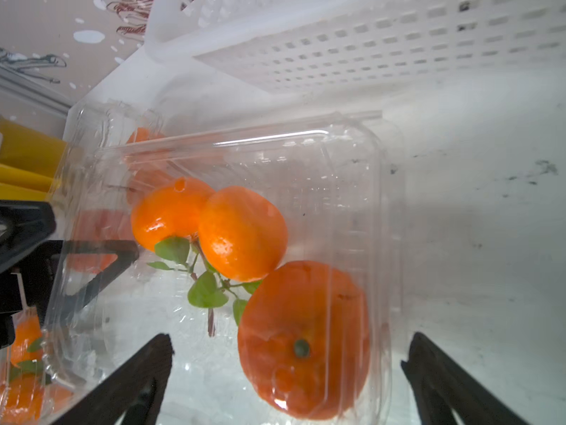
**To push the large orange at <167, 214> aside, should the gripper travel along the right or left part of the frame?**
Left

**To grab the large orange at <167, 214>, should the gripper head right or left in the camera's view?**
Left

